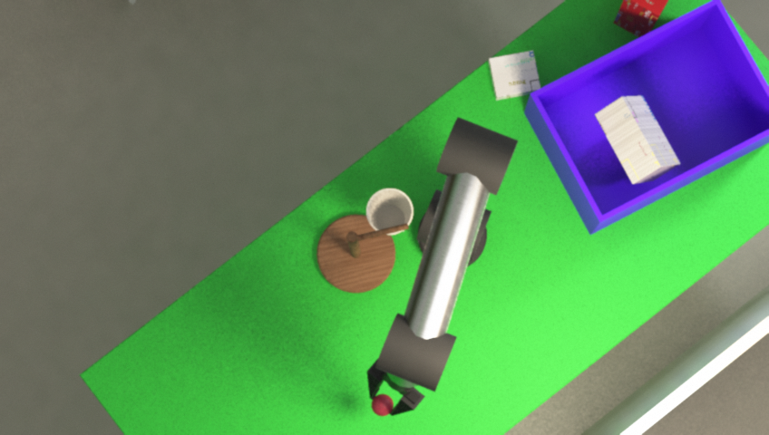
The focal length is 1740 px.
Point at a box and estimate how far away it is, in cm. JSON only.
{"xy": [637, 139], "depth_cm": 306.6}
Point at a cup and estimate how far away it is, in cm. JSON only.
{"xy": [389, 209], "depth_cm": 314.2}
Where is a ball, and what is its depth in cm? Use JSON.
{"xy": [382, 404], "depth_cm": 306.9}
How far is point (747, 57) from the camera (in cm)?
309.3
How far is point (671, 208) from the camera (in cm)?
322.8
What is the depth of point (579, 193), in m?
3.115
